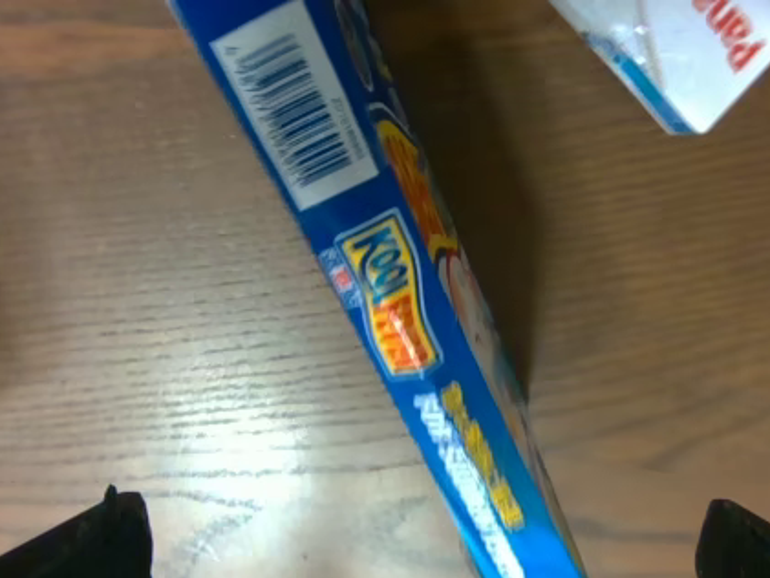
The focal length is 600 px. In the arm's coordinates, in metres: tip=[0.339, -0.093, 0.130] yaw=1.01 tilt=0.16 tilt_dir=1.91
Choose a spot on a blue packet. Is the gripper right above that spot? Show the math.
Blue packet: at (291, 55)
Where the gripper would land: (405, 424)
Gap right in the picture ≈ -0.020 m
Gap up in the picture ≈ 0.076 m
Picture right, in the arm's axes = (cos(yaw), sin(yaw)) = (cos(1.01), sin(1.01)) = (0.532, 0.847)
Picture up, in the arm's axes = (-sin(yaw), cos(yaw)) = (-0.847, 0.532)
Move = gap right × picture right + gap up × picture up = -0.020 × (0.532, 0.847) + 0.076 × (-0.847, 0.532) = (-0.075, 0.023) m
Goal = tip + move = (0.339, -0.093) + (-0.075, 0.023) = (0.264, -0.070) m
Length of the move = √((-0.075)² + 0.023²) = 0.078 m
Lined up (within 0.02 m)? 0.078 ≥ 0.02, so no
